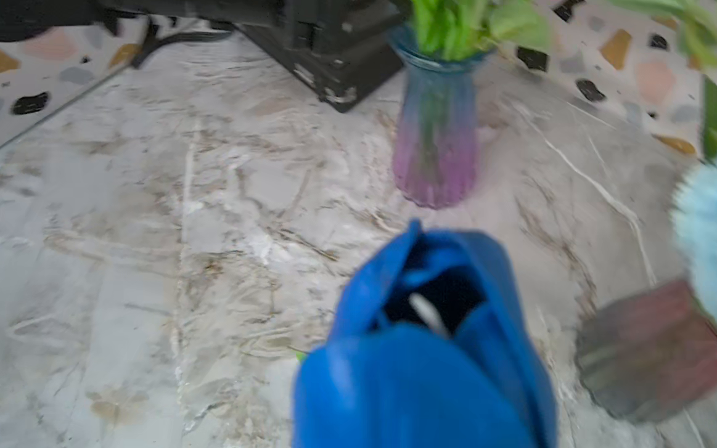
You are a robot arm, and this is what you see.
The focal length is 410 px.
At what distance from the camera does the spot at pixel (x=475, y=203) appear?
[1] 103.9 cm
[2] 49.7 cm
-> 2
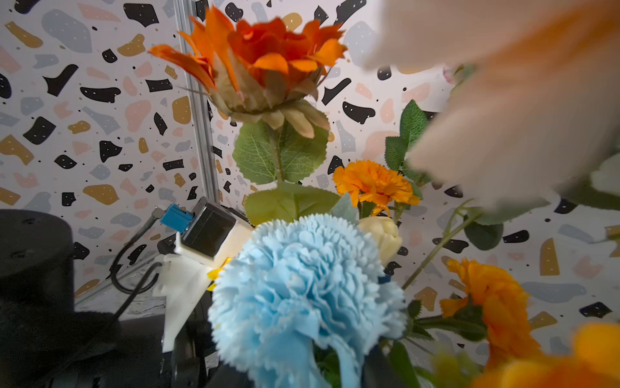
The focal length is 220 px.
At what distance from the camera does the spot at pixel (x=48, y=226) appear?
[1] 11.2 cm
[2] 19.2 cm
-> 1
